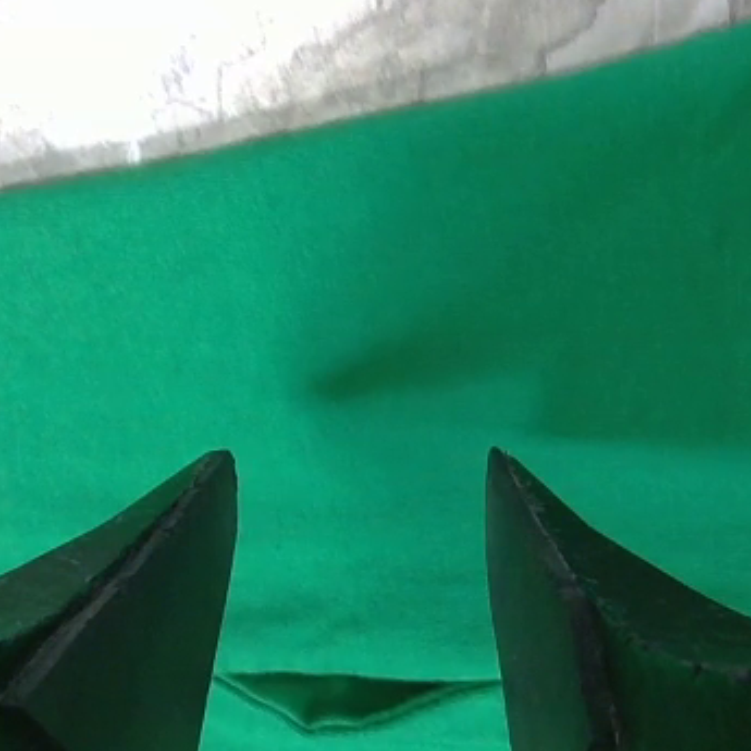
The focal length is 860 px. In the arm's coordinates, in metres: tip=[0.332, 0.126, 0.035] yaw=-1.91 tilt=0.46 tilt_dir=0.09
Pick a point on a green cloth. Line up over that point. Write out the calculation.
Green cloth: at (734, 275)
Where the gripper would land: (383, 415)
Error right in the image ≈ 0.059 m
Error up in the image ≈ 0.034 m
Image right, in the arm's axes = (cos(yaw), sin(yaw)) = (cos(-1.91), sin(-1.91)) = (-0.333, -0.943)
Image up, in the arm's axes = (-sin(yaw), cos(yaw)) = (0.943, -0.333)
Move = error right × image right + error up × image up = 0.059 × (-0.333, -0.943) + 0.034 × (0.943, -0.333) = (0.012, -0.067) m
Goal = tip + move = (0.332, 0.126) + (0.012, -0.067) = (0.344, 0.059) m
Distance to move = √(0.012² + (-0.067)²) = 0.068 m
Already lined up (within 0.02 m)? 0.068 ≥ 0.02, so no
